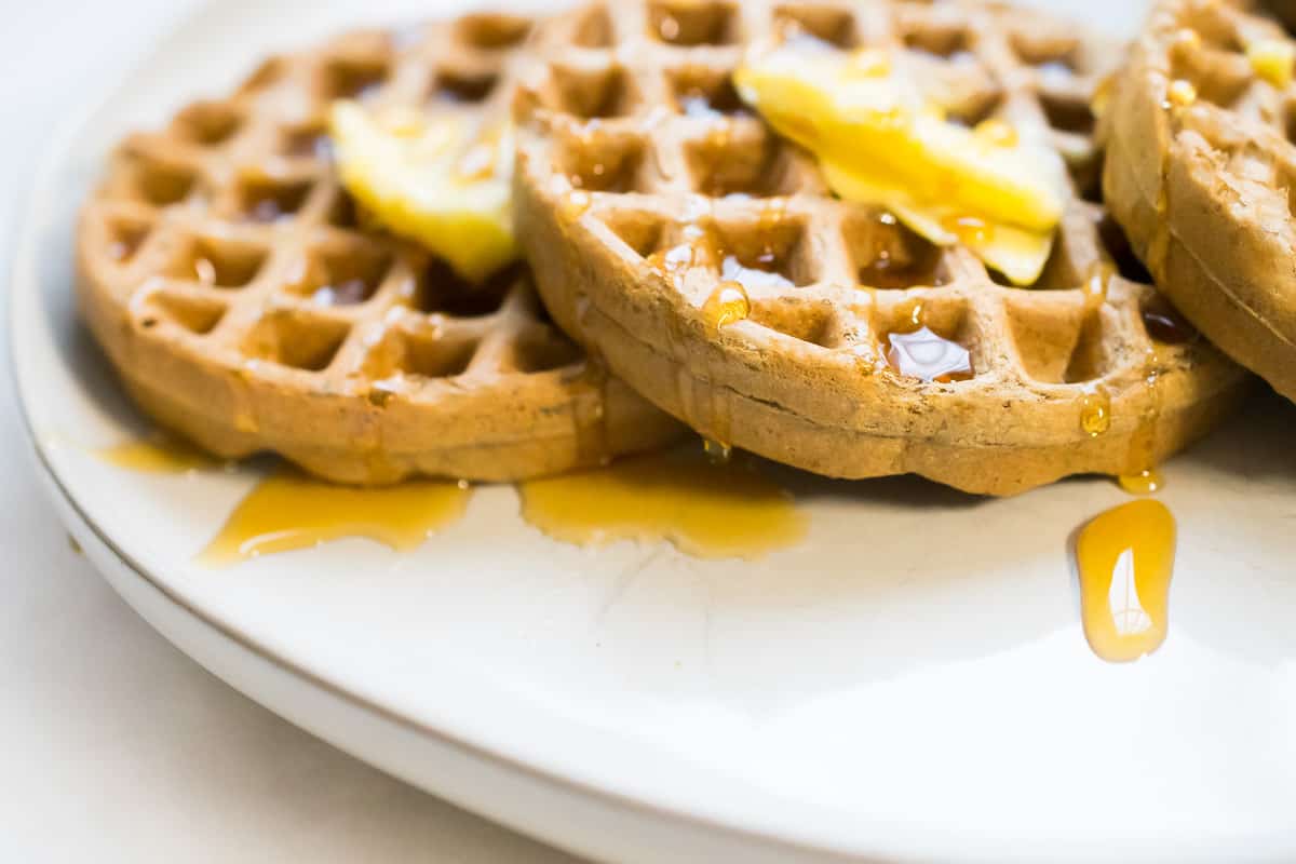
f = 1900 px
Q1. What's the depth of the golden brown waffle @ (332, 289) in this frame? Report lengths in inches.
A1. 10.5

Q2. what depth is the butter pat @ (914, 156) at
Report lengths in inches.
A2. 9.6

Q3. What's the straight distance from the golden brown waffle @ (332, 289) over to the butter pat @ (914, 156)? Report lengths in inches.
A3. 3.3

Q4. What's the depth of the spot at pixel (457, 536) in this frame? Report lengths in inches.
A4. 9.5

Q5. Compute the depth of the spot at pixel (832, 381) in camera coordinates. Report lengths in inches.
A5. 8.8

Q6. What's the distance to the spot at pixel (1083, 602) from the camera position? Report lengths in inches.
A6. 8.9

